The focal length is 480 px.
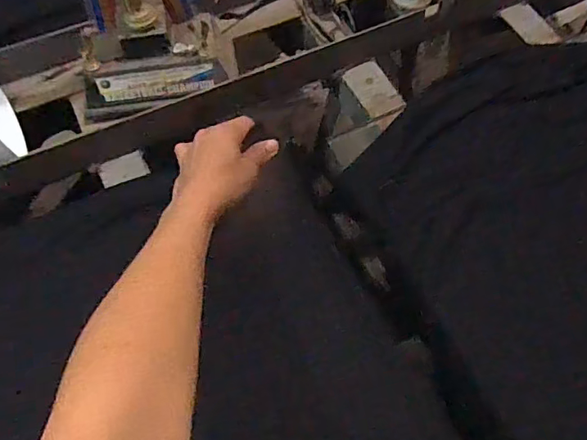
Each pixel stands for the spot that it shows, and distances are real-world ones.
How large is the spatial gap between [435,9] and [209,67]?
0.293 metres

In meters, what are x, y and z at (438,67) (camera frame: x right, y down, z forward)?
(0.201, -0.209, 0.648)

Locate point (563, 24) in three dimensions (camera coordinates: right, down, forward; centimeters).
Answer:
(35.8, -25.9, 61.0)

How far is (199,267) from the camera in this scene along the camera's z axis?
405 mm

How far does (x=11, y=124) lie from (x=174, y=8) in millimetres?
235

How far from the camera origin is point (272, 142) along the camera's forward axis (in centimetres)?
53.2

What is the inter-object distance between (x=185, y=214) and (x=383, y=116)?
272 millimetres

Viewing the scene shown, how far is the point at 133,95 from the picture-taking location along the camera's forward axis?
1.879 ft

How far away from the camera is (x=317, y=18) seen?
2.137ft

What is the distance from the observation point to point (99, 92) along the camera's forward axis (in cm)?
56.7

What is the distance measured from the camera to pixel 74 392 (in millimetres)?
287

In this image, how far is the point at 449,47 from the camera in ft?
2.114

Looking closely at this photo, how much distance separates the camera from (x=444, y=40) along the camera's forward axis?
0.640m

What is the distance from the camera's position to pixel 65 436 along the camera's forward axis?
0.265 meters

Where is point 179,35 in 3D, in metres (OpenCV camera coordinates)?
(-0.126, -0.209, 0.570)

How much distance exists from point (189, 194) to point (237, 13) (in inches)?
13.17
